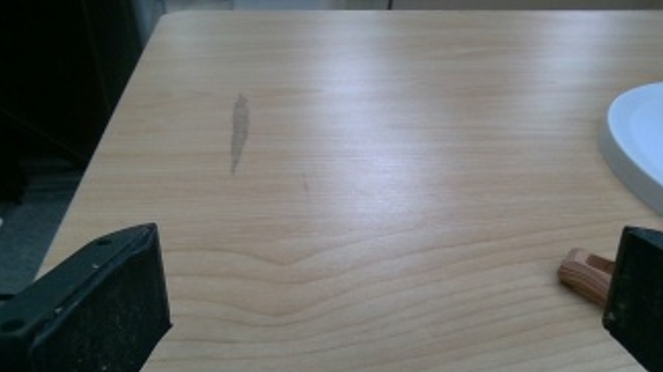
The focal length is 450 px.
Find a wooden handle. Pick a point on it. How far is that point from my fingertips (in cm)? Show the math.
Where the fingertips would meet: at (379, 241), depth ≈ 11.2 cm
Wooden handle: at (584, 270), depth ≈ 16.3 cm
Ahead = object depth − fingertip depth = 16.3 − 11.2 = 5.1 cm
Right of the fingertips ≈ 8.0 cm
Down from the fingertips ≈ 1.2 cm
Total distance = √(ahead² + right² + down²) = √(5.1² + 8.0² + 1.2²) = 9.6 cm
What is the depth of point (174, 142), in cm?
23.9
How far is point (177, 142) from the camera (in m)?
0.240
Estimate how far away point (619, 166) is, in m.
0.231
